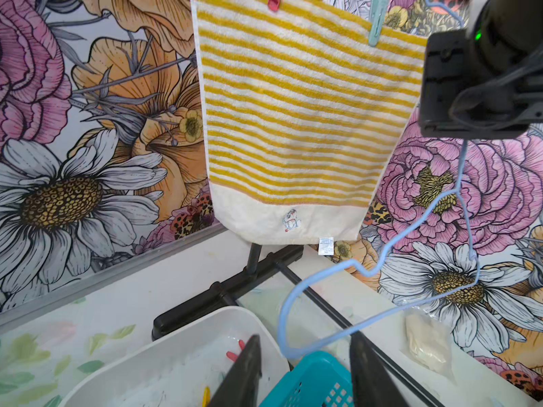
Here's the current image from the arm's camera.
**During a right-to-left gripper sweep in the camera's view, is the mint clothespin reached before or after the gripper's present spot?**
before

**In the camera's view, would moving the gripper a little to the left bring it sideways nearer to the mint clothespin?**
no

